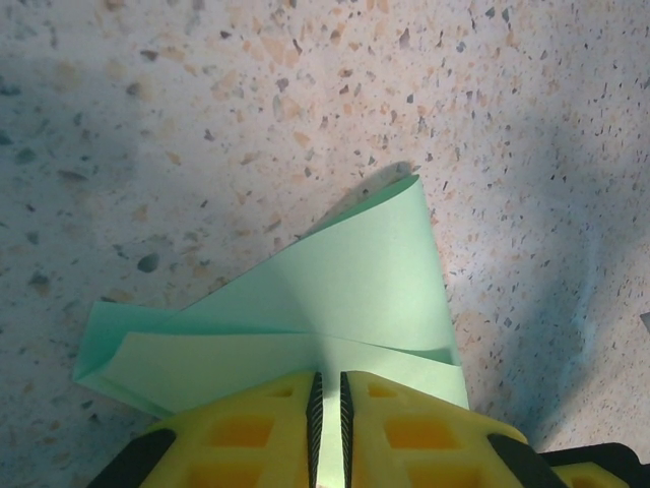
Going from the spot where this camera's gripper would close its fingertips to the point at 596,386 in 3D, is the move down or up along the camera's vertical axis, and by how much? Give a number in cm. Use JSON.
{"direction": "down", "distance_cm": 4.1}

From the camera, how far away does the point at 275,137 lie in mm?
76

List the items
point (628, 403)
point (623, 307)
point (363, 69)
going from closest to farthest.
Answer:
1. point (363, 69)
2. point (623, 307)
3. point (628, 403)

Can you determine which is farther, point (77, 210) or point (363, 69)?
point (363, 69)

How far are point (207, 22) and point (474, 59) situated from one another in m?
0.070

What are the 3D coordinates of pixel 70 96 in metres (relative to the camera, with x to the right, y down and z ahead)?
(-0.037, -0.021, 0.057)

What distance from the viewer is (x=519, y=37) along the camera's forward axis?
0.363ft

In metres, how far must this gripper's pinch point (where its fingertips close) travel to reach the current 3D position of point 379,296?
0.025

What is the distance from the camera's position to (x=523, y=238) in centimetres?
13.4

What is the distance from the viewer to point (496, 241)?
125 millimetres

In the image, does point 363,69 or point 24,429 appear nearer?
point 24,429

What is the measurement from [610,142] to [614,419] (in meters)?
0.174

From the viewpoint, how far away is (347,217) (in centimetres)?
9.0

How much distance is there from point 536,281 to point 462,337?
0.140ft

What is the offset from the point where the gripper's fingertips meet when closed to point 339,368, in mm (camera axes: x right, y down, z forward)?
(2, -4, 3)

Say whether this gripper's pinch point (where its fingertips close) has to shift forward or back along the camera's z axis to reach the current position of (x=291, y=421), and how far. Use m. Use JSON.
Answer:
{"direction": "back", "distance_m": 0.027}

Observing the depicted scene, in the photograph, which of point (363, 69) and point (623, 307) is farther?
point (623, 307)

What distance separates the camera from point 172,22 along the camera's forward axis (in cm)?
6.2

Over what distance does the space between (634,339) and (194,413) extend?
25.2 cm

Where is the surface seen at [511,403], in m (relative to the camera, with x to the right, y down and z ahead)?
(0.073, 0.063, 0.154)

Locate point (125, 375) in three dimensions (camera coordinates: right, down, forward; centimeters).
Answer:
(-3.5, 2.3, 6.9)

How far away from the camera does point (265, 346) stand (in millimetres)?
83

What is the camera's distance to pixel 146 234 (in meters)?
0.067

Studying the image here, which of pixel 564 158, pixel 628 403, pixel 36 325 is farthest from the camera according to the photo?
pixel 628 403

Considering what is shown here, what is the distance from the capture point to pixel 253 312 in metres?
0.081

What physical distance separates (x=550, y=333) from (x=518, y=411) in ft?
0.112
